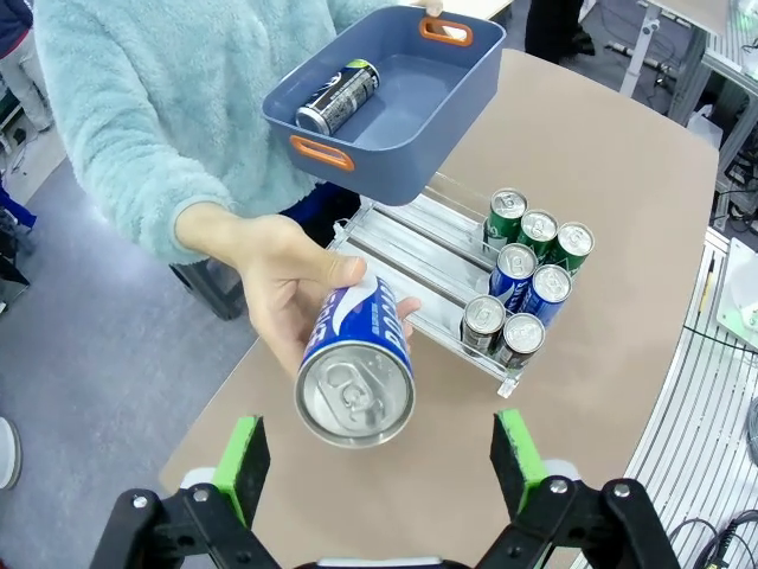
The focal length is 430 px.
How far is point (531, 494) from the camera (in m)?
0.098
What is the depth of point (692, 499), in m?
0.578
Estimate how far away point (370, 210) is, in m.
0.743
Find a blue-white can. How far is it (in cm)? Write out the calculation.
Position in the image: (516, 260)
Endpoints: (495, 268), (529, 283)
Size in pixels = √((529 − 495)² + (283 − 268)²) = 37 px
Actual size ≈ 4.8 cm
Depth = focal length × actual size / size in pixels = 430 × 4.8 / 37 = 55.8 cm
